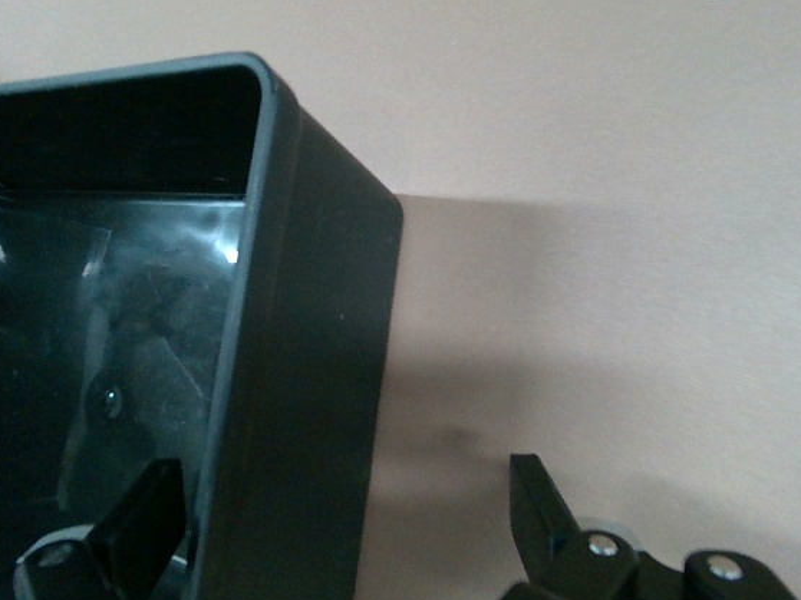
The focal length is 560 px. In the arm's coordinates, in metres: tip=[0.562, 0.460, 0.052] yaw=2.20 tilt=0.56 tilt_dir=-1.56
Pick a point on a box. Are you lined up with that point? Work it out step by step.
Box: at (303, 394)
Spot straight below the gripper: (347, 467)
Error right in the image ≈ -0.004 m
Error up in the image ≈ 0.022 m
Image right, in the arm's axes = (cos(yaw), sin(yaw)) = (cos(2.20), sin(2.20)) = (-0.589, 0.808)
Image up, in the arm's axes = (-sin(yaw), cos(yaw)) = (-0.808, -0.589)
Move = error right × image right + error up × image up = -0.004 × (-0.589, 0.808) + 0.022 × (-0.808, -0.589) = (-0.015, -0.016) m
Goal = tip + move = (0.562, 0.460) + (-0.015, -0.016) = (0.547, 0.444) m
Length of the move = √((-0.015)² + (-0.016)²) = 0.022 m
Lined up (within 0.02 m)? 0.022 ≥ 0.02, so no
